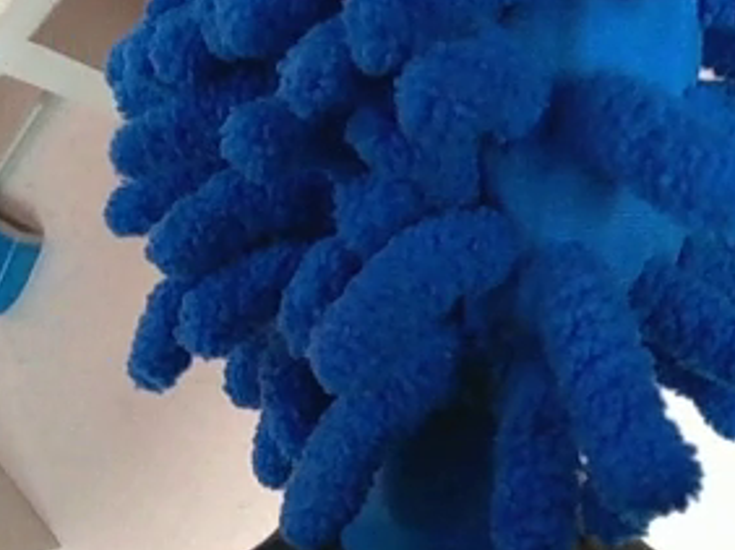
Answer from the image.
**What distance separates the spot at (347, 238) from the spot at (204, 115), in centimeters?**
2.2 cm.

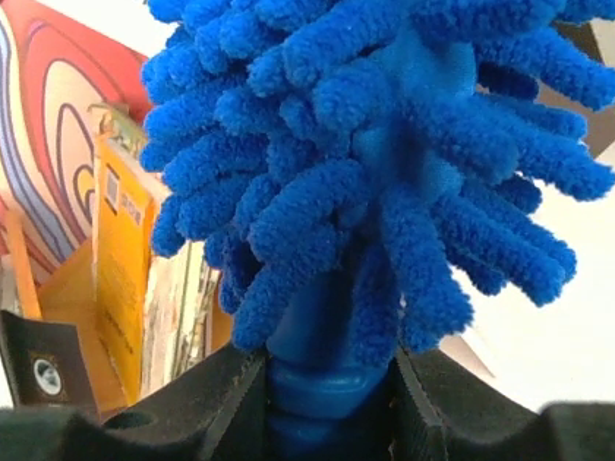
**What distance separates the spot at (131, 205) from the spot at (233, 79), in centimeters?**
40.8 cm.

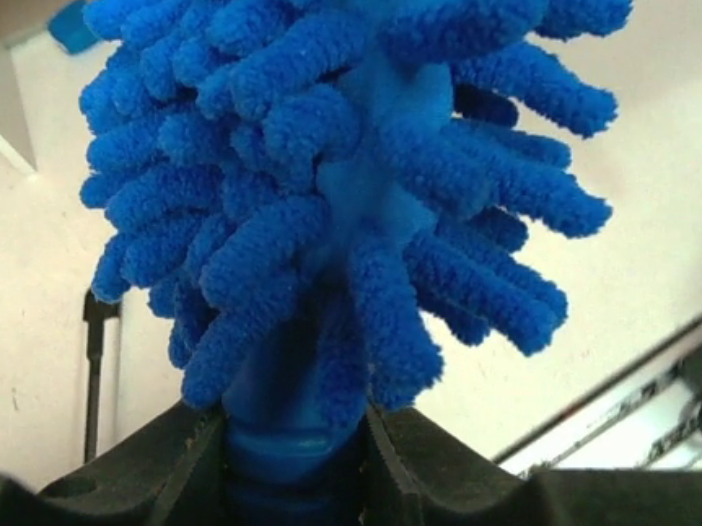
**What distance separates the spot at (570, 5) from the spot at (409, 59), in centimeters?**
2.5 cm.

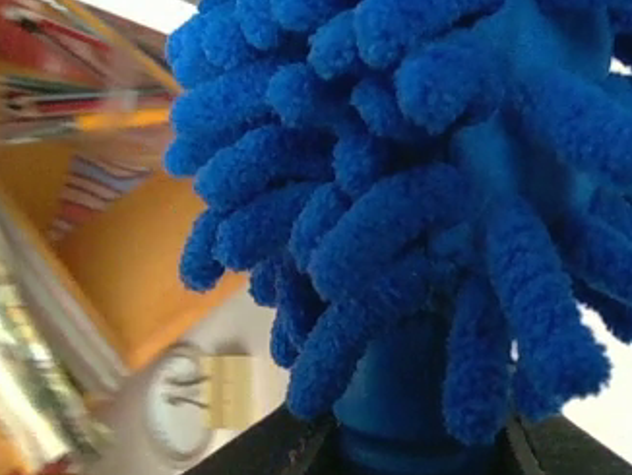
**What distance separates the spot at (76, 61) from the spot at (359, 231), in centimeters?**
43.2 cm.

